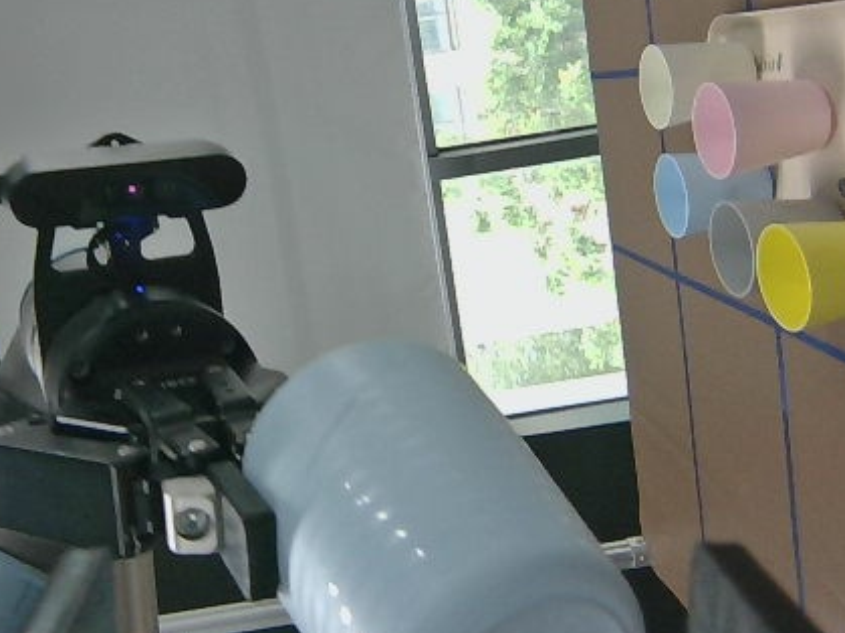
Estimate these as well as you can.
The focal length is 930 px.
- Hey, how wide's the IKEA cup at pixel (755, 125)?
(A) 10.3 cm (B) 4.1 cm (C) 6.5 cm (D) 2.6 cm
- C
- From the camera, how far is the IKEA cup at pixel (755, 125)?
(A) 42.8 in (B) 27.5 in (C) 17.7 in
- B
